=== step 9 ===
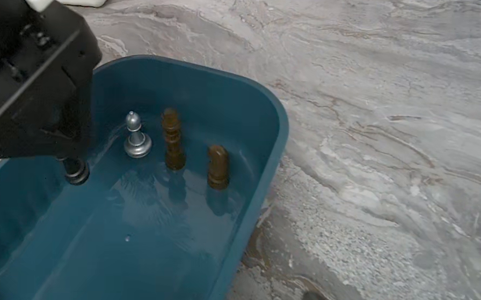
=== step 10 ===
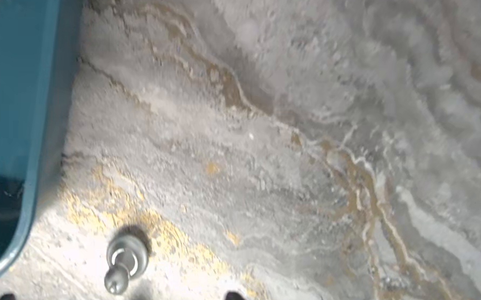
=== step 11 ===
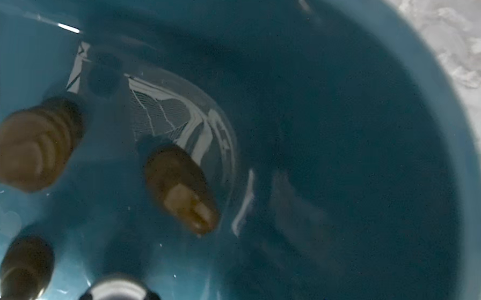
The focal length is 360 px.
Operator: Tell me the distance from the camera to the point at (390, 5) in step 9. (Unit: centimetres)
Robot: 48.8 cm
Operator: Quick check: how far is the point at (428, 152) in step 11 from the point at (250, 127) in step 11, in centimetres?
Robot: 5.2 cm
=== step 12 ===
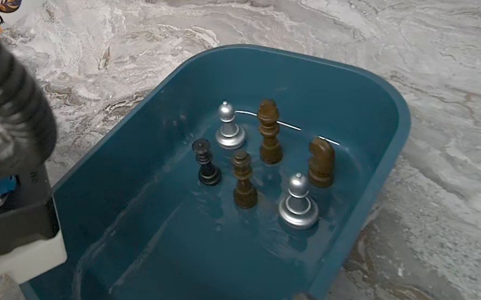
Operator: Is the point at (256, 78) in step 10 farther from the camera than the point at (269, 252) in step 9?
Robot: no
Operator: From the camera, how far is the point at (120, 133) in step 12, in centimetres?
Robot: 26.7 cm
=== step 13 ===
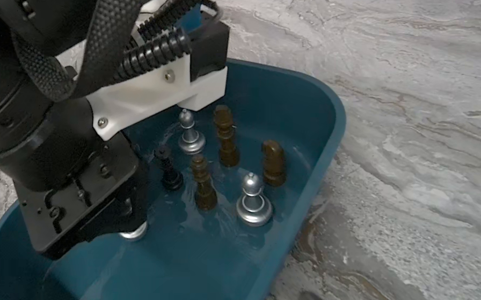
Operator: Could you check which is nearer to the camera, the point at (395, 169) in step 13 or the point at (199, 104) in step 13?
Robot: the point at (199, 104) in step 13
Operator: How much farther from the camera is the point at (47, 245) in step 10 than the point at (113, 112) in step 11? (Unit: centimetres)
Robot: 10.0 cm
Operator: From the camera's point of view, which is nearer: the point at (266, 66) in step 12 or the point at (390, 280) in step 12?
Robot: the point at (390, 280) in step 12
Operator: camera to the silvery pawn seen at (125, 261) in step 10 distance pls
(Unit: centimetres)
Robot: 20.3 cm
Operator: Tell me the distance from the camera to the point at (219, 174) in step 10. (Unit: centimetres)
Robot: 21.8 cm
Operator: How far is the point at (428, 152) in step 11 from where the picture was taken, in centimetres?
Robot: 8.3 cm
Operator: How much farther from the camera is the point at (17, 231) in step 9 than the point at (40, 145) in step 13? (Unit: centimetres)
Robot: 9.2 cm
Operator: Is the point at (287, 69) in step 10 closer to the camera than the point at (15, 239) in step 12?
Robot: no
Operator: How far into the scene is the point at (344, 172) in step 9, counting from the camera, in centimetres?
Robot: 32.4 cm
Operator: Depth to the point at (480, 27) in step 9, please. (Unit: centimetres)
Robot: 47.2 cm
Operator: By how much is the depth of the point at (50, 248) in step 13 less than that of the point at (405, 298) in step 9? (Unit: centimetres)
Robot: 10.4 cm
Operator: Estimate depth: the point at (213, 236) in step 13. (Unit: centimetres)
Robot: 28.2 cm
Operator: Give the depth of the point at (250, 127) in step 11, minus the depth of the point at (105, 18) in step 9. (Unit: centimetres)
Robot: -34.7 cm
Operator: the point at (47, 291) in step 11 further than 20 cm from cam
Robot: no
